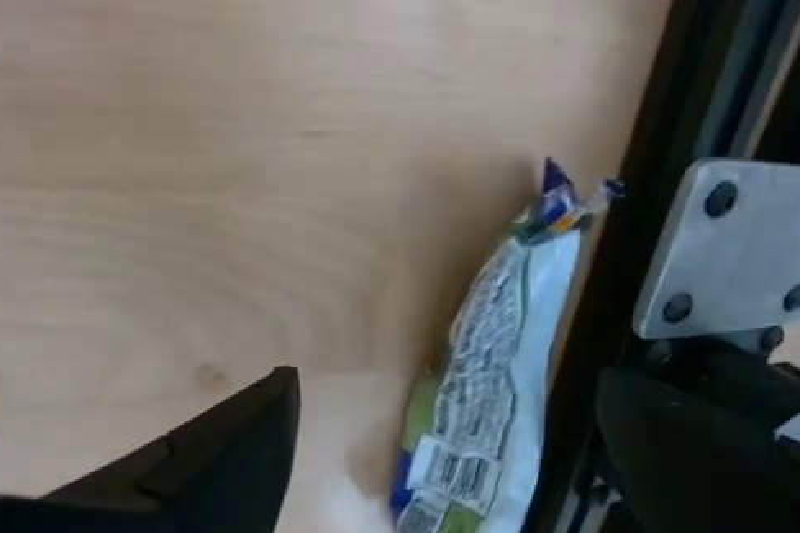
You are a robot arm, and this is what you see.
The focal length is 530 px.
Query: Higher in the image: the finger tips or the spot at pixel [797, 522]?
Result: In the image, the finger tips appear higher than the spot at pixel [797, 522].
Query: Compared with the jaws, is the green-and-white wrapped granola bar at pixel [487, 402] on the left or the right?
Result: Easy: right.
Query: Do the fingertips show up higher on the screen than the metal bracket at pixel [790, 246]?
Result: No.
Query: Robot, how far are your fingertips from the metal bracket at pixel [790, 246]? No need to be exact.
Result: Around 12 cm to the metal bracket at pixel [790, 246].
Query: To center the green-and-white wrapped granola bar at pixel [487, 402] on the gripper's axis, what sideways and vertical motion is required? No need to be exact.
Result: The sideways and vertical offset from the gripper's axis to the green-and-white wrapped granola bar at pixel [487, 402] is 1 cm right and 2 cm down.
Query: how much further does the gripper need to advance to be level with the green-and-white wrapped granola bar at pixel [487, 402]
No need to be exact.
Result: 3 cm.
